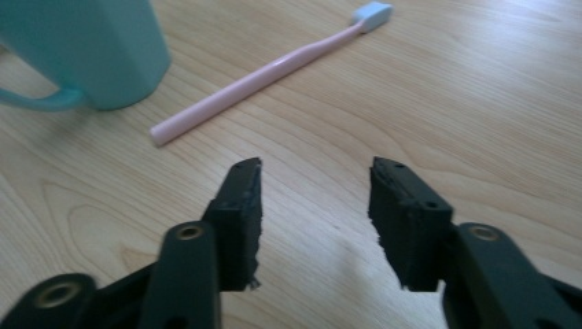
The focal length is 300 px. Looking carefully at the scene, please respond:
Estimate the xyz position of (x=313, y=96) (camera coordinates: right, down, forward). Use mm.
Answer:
(15, -43, 190)

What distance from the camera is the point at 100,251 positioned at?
0.495 ft

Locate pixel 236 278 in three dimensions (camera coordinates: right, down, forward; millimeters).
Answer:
(-14, 30, 77)

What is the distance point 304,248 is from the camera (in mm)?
146

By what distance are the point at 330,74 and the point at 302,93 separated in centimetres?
2.4

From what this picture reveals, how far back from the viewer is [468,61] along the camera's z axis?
0.647ft

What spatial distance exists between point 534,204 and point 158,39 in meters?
0.236

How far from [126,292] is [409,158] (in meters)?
0.147

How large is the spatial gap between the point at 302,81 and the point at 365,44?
5.6 centimetres

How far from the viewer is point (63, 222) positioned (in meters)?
0.160

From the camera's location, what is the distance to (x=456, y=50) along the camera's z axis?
20.3cm

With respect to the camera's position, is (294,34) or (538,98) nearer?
(538,98)

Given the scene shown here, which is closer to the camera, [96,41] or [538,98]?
[96,41]

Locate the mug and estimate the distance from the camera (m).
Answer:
(89, 47), 0.153 m

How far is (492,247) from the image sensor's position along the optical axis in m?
0.063

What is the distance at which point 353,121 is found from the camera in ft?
0.588

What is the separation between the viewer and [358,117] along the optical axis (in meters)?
0.180
